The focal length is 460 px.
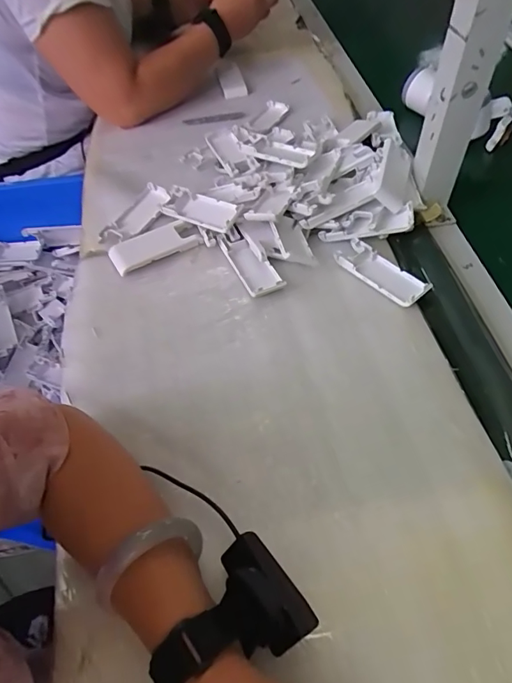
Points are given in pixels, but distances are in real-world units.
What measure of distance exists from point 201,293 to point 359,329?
0.560 feet

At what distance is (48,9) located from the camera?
55.7 cm

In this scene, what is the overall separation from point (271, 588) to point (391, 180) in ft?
1.464

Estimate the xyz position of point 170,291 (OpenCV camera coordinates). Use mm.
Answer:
(-93, -54, 495)

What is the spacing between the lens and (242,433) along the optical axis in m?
0.389

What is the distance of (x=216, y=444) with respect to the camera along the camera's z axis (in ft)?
1.266

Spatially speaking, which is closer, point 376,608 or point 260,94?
point 376,608

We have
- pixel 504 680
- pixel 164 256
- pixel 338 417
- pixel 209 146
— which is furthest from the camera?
pixel 209 146

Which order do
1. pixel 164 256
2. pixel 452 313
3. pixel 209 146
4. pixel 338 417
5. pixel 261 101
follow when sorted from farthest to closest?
pixel 261 101 > pixel 209 146 > pixel 164 256 > pixel 452 313 > pixel 338 417

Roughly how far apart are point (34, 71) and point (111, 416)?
543mm

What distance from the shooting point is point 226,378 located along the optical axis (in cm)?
42.0

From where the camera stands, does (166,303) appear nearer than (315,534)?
No

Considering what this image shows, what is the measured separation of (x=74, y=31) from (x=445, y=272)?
533 mm

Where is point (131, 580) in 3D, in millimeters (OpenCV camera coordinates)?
(-74, 142, 272)

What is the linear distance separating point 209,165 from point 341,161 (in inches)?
6.95

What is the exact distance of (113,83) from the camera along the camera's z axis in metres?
0.657

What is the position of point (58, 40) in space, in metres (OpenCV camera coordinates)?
(-0.252, -0.384, 0.584)

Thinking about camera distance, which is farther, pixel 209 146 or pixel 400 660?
pixel 209 146

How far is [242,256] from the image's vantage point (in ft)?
1.697

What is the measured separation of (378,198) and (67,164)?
54.1cm

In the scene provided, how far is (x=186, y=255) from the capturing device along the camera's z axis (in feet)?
1.715

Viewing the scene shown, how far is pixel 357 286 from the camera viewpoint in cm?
48.3

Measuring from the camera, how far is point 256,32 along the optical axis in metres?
0.772
